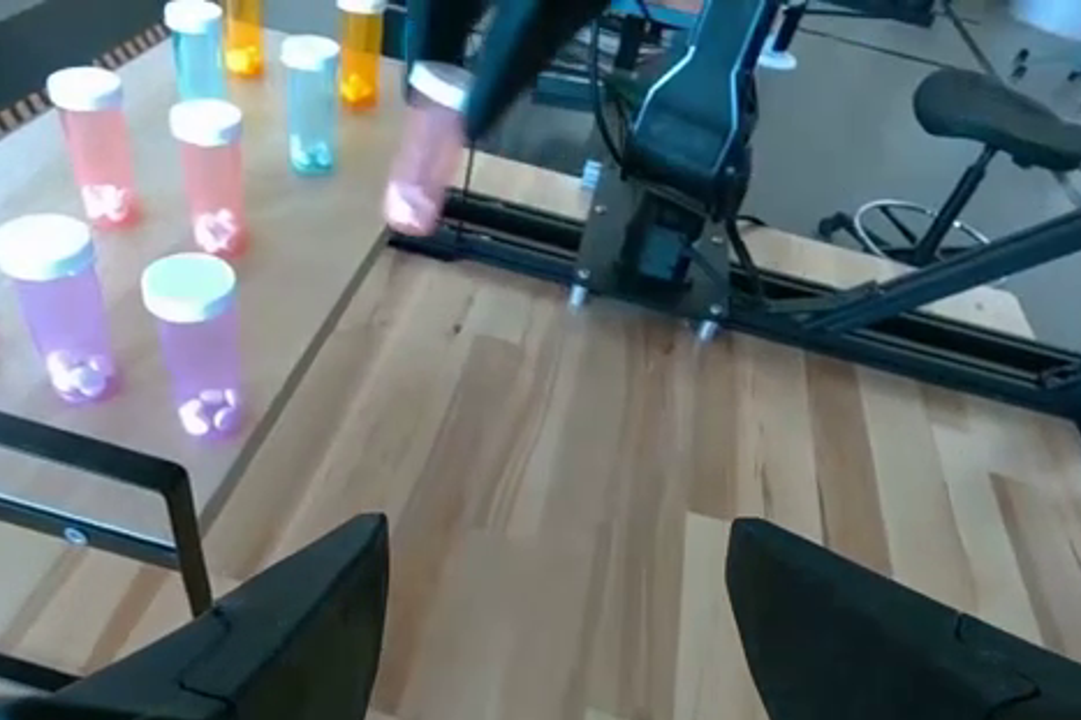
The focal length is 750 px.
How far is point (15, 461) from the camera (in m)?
0.242
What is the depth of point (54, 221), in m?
0.234
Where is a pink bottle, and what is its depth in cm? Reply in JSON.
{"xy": [204, 116], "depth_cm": 29.8}
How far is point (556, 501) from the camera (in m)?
0.460
